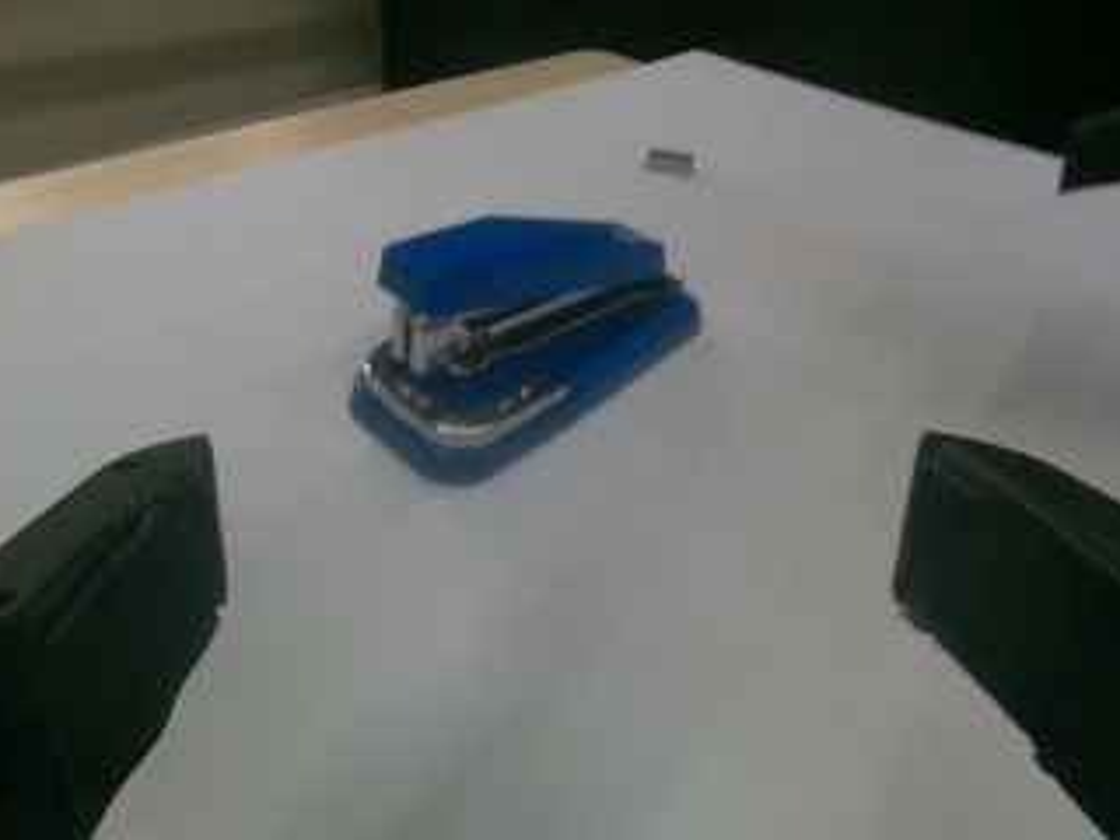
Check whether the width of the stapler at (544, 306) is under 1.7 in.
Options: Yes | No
No
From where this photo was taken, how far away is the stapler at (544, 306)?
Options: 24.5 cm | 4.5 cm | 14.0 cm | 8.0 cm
24.5 cm
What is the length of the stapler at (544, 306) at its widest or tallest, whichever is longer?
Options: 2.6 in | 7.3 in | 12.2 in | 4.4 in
4.4 in
